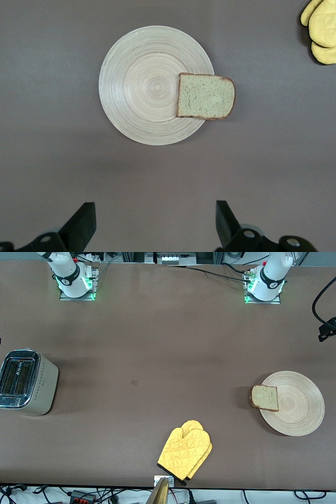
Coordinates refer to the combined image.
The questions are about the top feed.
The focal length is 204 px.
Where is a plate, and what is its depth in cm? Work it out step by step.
Position in the image: (139, 105)
Endpoints: (143, 143), (165, 26)
Span in the image = sqrt((165 - 143)**2 + (143 - 26)**2) = 119 px
Real span ~ 30.8 cm
Distance = focal length * real span / span in the image = 204 * 30.8 / 119 = 52.8 cm
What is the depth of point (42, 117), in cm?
57.4
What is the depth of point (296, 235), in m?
0.604
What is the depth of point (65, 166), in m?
0.593
